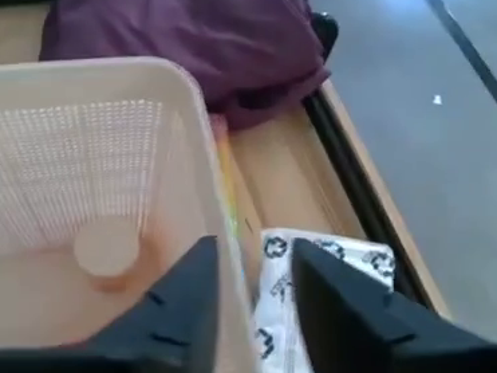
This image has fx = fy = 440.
**Question:** After rotating the image 180 degrees, would the white printed packet at [276, 318] be shown lower than the small tan-capped bottle at [107, 252]?
**Answer:** no

**Question:** To put the white printed packet at [276, 318] on the opposite side of the small tan-capped bottle at [107, 252] in the camera's view, should it be moved right or left?
**Answer:** left

**Question:** Is the right half of the image free of the small tan-capped bottle at [107, 252]?
**Answer:** yes

**Question:** If the photo were flipped upside down, which of the small tan-capped bottle at [107, 252] or the white printed packet at [276, 318] would end up nearer the bottom edge?
**Answer:** the small tan-capped bottle

